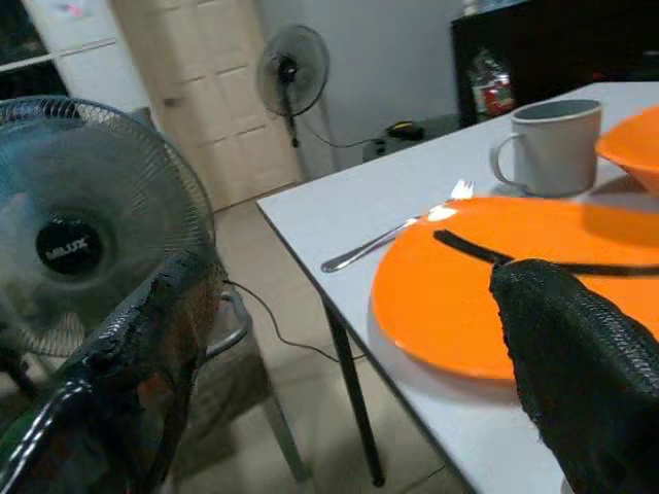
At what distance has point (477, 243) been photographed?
35.8 centimetres

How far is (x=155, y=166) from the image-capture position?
65.1 cm

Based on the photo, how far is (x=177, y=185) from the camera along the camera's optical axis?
2.192 feet

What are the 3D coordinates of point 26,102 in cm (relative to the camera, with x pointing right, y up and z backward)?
(-43.8, 20.4, -60.1)

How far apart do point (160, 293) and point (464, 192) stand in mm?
428

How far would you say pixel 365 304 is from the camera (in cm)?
33.1

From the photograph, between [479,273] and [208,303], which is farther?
[479,273]

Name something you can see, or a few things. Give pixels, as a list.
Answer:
- smaller fan (288, 73)

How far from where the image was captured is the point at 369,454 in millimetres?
829

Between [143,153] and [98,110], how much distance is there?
0.293 feet

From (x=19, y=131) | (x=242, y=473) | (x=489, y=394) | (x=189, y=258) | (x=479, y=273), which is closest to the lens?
(x=189, y=258)

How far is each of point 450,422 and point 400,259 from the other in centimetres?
16.3

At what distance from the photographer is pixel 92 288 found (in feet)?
2.132

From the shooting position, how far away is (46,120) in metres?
0.610

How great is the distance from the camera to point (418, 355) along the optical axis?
25.3 cm

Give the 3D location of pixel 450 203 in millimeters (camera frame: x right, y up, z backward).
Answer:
(117, 39, -408)

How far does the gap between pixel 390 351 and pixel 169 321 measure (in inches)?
8.74

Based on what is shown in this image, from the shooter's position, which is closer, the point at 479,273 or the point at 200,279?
the point at 200,279
